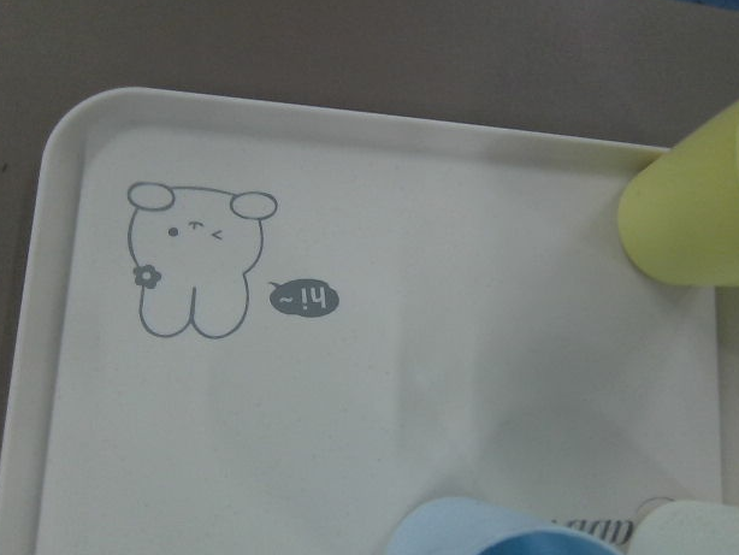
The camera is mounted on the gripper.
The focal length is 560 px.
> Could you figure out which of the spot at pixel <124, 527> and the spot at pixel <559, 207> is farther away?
spot at pixel <559, 207>
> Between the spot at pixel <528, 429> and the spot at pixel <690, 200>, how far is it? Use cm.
11.2
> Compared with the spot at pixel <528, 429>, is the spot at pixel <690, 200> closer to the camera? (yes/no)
yes
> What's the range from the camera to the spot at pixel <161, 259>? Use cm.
22.8
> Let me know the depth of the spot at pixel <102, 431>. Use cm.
21.6
